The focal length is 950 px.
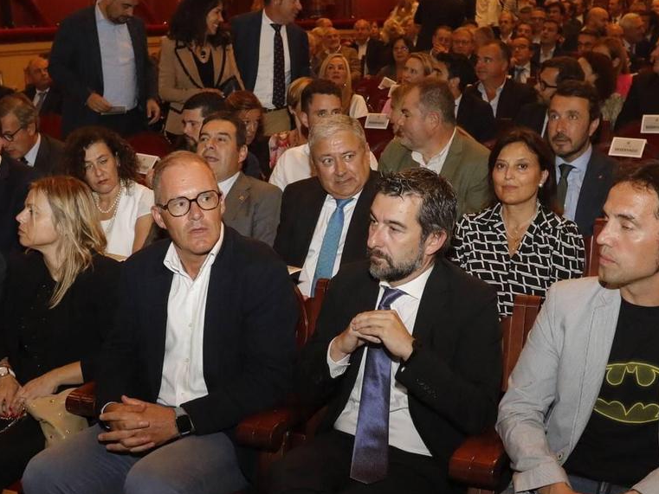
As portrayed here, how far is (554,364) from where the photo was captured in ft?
6.86

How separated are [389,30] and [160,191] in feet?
26.9

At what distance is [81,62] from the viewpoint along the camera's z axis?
5460mm

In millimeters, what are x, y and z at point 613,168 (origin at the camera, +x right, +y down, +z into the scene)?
(1151, -309, 3935)

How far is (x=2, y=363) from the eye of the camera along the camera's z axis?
289 centimetres

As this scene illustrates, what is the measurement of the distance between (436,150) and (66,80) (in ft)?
8.28

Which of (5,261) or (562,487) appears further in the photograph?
(5,261)

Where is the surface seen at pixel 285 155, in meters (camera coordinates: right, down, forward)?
(-0.21, -0.42, 4.53)

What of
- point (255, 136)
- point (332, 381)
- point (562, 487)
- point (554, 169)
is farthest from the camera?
point (255, 136)

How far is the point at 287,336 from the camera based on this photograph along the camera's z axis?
2.48m

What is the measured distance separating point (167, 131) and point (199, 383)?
11.8ft

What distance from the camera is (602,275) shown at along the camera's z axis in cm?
206

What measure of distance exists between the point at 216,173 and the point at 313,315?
119cm

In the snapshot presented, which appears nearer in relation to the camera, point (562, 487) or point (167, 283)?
point (562, 487)

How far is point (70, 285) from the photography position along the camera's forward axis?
9.35 feet

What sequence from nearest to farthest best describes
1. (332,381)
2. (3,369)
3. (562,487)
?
(562,487)
(332,381)
(3,369)

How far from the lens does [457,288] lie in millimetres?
2279

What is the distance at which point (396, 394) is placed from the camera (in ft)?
7.37

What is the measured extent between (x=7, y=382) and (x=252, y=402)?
82 cm

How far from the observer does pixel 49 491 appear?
91.2 inches

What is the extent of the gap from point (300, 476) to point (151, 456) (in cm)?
42

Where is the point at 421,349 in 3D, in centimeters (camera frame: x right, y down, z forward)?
(21, 23, 213)

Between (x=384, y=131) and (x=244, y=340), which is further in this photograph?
(x=384, y=131)
